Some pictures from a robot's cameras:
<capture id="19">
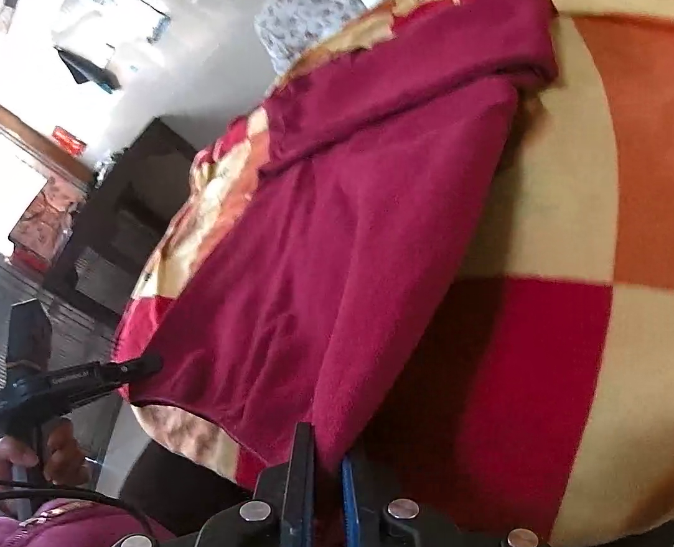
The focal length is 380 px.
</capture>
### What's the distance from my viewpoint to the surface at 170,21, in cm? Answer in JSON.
{"answer_cm": 137.0}

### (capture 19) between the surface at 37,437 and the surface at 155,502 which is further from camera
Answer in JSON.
{"answer": "surface at 155,502"}

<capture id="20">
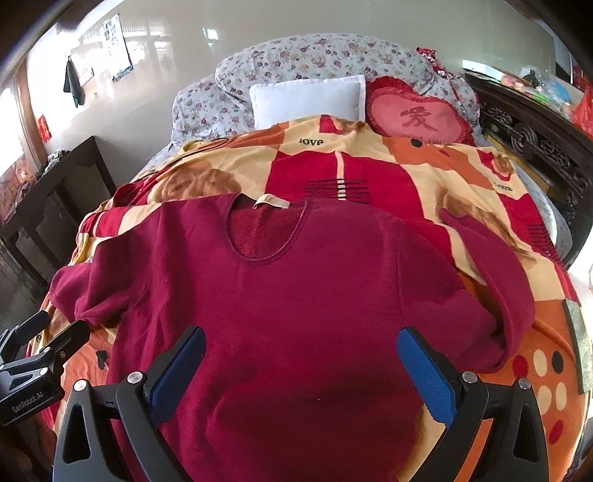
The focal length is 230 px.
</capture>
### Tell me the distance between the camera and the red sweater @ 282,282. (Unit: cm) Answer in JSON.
{"answer_cm": 22.8}

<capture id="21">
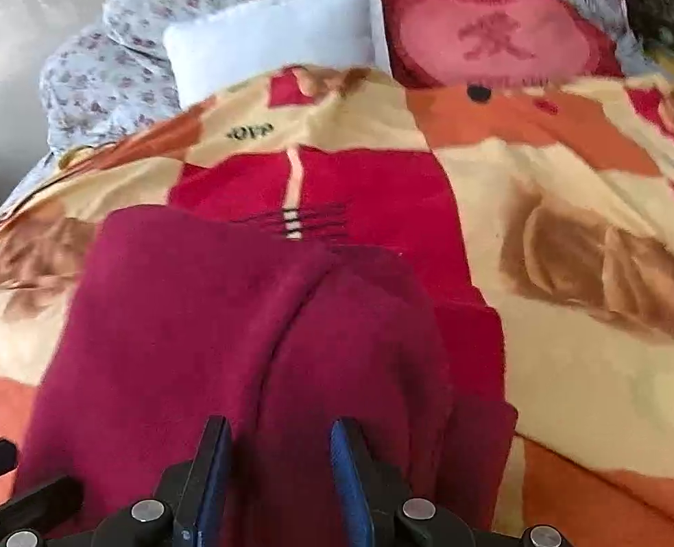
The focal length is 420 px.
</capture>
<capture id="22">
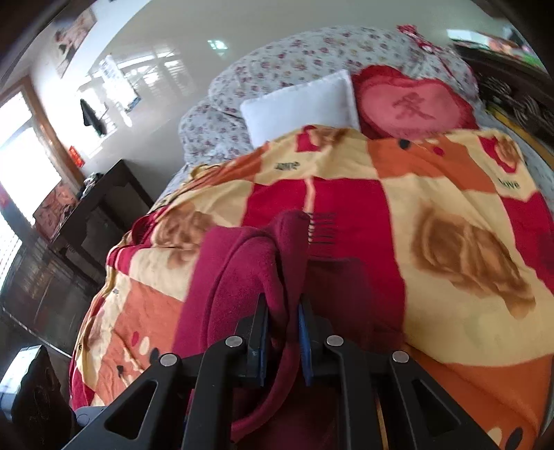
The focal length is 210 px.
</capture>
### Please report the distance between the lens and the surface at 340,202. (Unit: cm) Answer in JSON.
{"answer_cm": 32.2}

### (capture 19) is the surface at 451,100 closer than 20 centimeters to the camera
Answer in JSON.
{"answer": false}

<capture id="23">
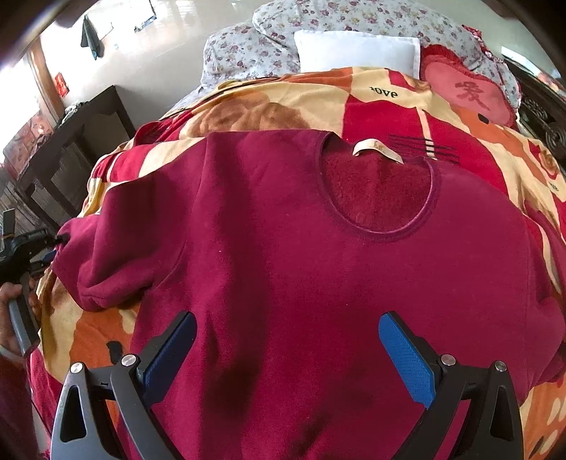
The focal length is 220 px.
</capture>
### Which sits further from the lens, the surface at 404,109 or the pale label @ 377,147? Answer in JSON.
{"answer": "surface at 404,109"}

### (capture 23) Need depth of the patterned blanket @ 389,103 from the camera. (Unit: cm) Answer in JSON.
{"answer_cm": 27.3}

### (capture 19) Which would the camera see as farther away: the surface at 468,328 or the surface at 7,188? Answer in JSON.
{"answer": "surface at 7,188"}

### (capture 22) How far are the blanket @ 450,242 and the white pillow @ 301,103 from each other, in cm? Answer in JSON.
{"answer_cm": 59.0}

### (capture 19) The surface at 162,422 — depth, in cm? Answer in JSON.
{"answer_cm": 36.3}

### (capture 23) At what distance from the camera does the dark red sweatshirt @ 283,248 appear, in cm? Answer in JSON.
{"answer_cm": 16.2}

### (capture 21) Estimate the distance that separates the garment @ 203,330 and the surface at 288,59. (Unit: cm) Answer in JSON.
{"answer_cm": 60.9}

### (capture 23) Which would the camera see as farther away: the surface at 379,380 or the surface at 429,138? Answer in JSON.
{"answer": "surface at 429,138"}

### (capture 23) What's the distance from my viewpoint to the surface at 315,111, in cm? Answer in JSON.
{"answer_cm": 27.3}

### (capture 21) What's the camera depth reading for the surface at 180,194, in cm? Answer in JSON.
{"answer_cm": 39.0}

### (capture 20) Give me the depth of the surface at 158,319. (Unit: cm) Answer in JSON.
{"answer_cm": 22.0}

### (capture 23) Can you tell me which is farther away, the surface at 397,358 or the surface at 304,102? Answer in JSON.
{"answer": "surface at 304,102"}

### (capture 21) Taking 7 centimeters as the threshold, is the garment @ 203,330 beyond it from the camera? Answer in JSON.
{"answer": true}

